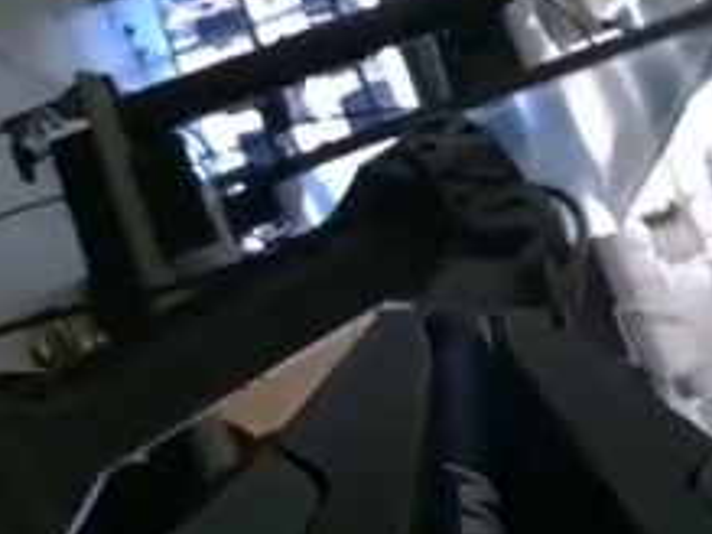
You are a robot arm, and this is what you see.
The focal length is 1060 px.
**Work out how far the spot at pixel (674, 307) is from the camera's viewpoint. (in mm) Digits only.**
4940

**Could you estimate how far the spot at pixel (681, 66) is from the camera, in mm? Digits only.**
936

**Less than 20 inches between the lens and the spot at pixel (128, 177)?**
No.

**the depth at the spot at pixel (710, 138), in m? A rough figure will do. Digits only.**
4.25

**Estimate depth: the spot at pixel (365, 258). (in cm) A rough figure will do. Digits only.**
48

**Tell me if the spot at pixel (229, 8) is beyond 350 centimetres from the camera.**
Yes.

